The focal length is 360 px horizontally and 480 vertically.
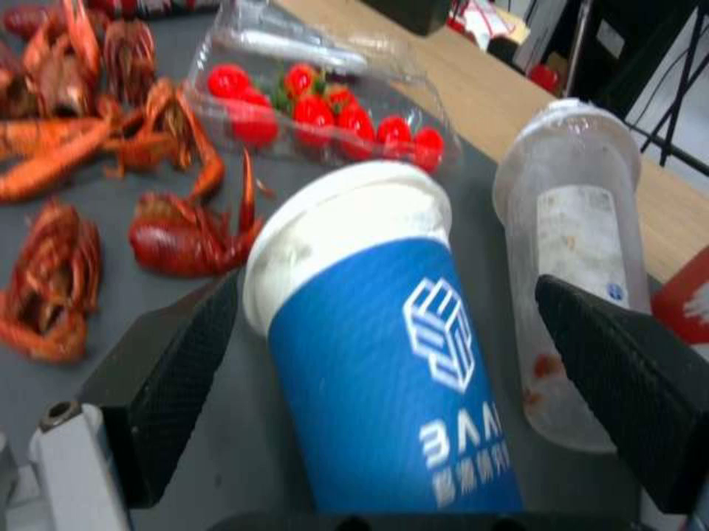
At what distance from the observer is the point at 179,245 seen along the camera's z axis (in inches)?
6.90

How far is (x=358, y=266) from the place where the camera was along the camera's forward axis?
0.364ft

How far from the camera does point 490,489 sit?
0.10m

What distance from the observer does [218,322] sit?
0.11 meters

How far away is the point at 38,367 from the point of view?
14.7 cm

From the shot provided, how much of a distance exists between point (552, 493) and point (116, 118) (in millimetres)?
282

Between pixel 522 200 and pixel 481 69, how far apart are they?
326 mm

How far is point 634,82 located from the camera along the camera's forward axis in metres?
1.54

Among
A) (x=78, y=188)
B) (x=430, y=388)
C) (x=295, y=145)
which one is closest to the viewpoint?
(x=430, y=388)

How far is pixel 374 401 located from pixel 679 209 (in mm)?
483

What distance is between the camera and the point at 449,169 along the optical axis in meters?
0.28

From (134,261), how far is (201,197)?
46 mm

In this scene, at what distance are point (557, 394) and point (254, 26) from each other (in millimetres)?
370

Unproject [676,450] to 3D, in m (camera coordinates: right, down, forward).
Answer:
(0.063, 0.027, 0.070)

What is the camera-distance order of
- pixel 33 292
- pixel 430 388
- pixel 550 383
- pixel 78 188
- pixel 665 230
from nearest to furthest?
pixel 430 388 → pixel 33 292 → pixel 550 383 → pixel 78 188 → pixel 665 230

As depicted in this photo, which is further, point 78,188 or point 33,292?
point 78,188

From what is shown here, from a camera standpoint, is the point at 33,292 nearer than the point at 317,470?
No

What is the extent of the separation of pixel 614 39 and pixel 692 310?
2.35 m

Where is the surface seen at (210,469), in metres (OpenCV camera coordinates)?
(-0.058, 0.061, 0.143)

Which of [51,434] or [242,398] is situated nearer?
[51,434]

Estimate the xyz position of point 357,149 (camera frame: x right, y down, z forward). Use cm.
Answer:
(0.2, -6.3, 25.5)

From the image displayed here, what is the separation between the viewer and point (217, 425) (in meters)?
0.15

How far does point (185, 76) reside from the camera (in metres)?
0.29
